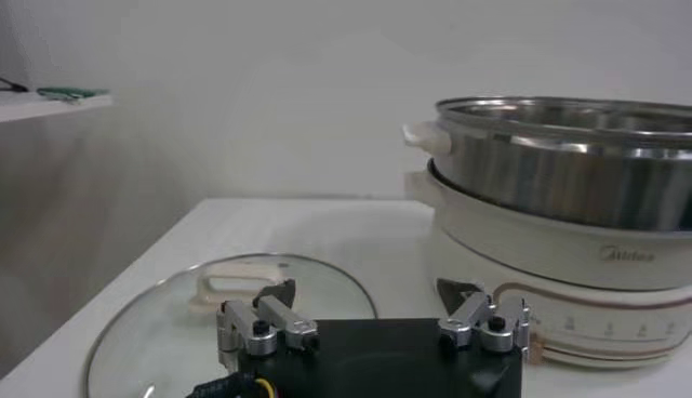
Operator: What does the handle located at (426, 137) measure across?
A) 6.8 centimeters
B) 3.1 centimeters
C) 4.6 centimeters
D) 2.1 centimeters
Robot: C)
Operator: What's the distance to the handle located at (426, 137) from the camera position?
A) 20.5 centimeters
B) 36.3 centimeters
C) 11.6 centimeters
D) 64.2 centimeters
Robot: B)
